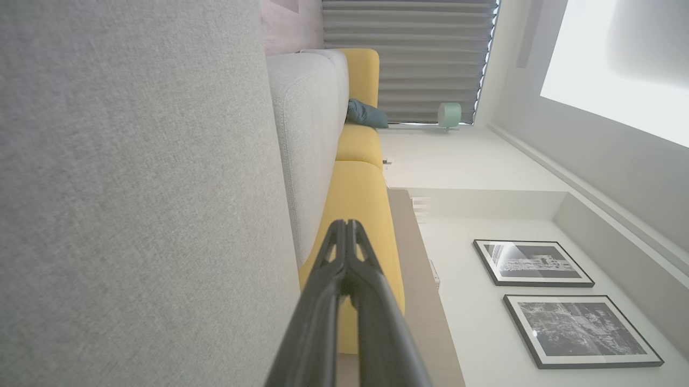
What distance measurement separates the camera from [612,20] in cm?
186.5

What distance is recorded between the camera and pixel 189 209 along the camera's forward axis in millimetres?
190

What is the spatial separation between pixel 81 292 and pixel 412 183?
7.236 feet

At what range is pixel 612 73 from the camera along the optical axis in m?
1.876

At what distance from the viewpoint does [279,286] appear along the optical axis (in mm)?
394

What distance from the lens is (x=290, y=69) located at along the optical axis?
76.3 cm

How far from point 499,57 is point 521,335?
134.15 inches

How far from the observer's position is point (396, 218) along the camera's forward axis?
1.762 metres

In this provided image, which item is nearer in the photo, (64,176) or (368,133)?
(64,176)

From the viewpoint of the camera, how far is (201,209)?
20.4 centimetres

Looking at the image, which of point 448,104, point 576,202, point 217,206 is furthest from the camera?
point 448,104

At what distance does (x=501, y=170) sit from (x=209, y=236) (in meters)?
2.756

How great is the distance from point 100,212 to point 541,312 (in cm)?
182.1

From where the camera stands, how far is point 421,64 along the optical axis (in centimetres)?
342.9

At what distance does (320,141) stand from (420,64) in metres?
3.232

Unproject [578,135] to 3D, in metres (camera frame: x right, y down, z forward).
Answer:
(2.081, -0.618, 2.260)

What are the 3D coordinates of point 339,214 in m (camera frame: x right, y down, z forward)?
(-0.021, 0.041, 1.185)

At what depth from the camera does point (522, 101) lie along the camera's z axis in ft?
10.052

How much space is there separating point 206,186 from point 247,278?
0.120 meters

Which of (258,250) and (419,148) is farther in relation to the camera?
(419,148)

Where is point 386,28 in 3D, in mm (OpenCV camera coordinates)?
(521, -2219, 3241)

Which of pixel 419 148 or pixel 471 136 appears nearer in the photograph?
pixel 419 148

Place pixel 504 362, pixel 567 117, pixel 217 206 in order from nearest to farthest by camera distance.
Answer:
pixel 217 206, pixel 504 362, pixel 567 117
